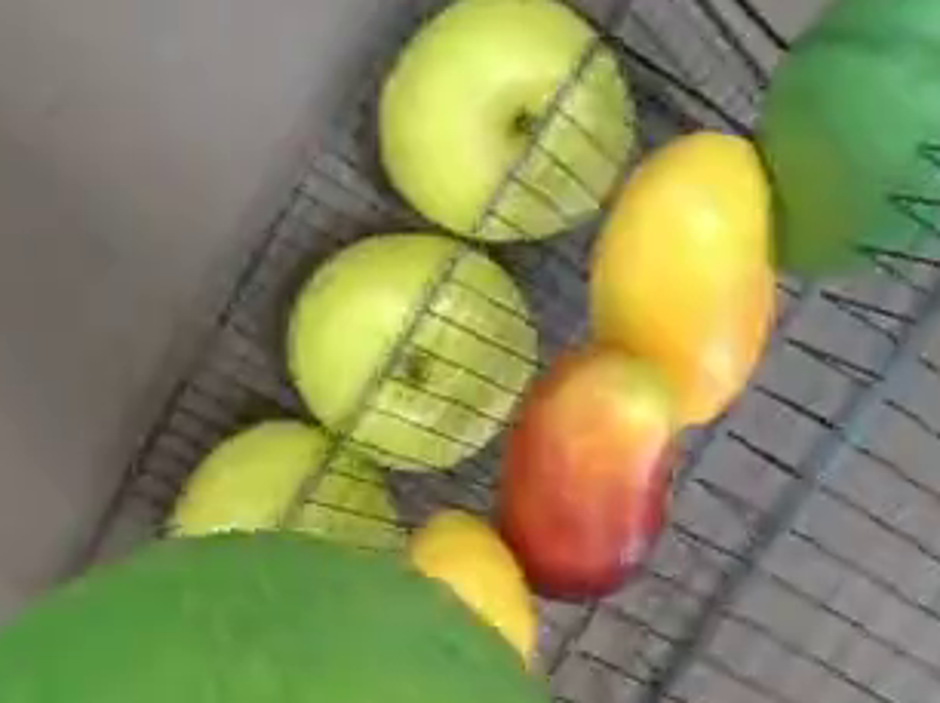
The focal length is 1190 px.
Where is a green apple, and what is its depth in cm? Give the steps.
Location: (474, 151)
Endpoints: (417, 211), (595, 33)
Span in pixels = √((595 − 417)² + (211 − 33)²) = 252 px
True span ≈ 10.5 cm
Distance from the camera = focal length × true span / span in pixels = 1190 × 10.5 / 252 = 49.6 cm
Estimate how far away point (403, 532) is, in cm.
57.7
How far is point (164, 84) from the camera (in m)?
0.58
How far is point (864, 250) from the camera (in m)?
0.38
